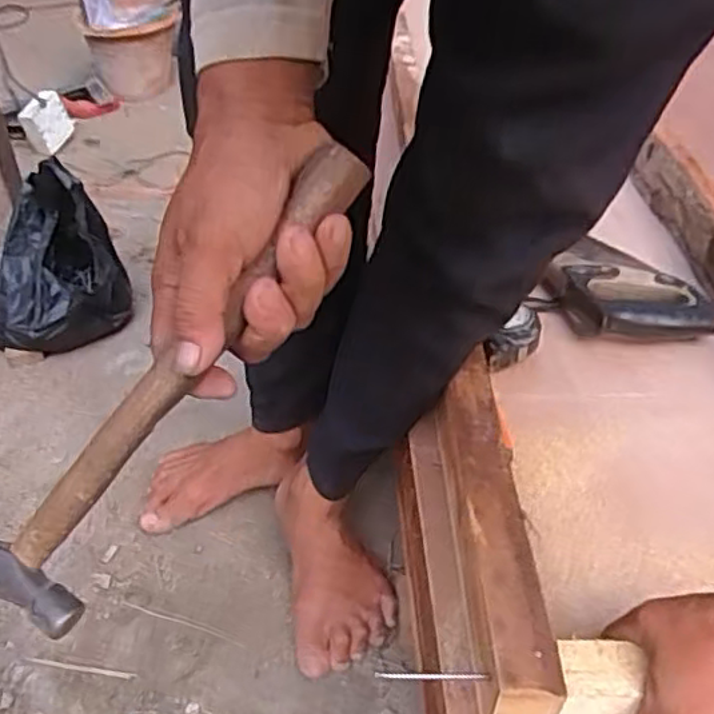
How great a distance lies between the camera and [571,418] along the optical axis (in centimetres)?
69.3

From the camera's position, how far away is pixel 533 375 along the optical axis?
748mm

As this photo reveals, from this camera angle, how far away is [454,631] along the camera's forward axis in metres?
0.52

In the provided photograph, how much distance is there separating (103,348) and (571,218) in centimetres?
72.0

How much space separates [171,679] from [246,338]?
430mm

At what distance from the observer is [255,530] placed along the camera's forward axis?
2.608ft

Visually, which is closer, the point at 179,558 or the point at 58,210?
the point at 179,558

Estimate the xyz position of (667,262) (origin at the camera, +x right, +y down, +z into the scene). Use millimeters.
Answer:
(340, -95, 952)

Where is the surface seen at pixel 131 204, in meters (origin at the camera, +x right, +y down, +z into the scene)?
(-0.428, -0.280, 1.417)

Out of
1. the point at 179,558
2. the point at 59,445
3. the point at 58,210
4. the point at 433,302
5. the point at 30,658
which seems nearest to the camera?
the point at 433,302

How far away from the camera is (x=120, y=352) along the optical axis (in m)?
1.04

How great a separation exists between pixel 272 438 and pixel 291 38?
482 mm

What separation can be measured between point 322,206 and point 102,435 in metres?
0.16

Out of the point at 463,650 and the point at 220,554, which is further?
the point at 220,554

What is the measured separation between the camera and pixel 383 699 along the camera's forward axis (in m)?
0.65

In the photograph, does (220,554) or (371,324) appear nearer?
(371,324)

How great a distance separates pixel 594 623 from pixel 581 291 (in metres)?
0.38

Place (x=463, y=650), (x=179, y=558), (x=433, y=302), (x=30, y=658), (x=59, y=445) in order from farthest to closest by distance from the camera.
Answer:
(x=59, y=445)
(x=179, y=558)
(x=30, y=658)
(x=433, y=302)
(x=463, y=650)

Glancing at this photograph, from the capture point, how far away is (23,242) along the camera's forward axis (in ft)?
3.47

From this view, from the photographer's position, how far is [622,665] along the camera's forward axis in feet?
1.42

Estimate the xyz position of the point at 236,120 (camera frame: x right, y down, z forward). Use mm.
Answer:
(-57, -105, 360)

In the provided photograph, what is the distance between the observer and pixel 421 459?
661 mm

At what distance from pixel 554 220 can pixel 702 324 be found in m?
0.31
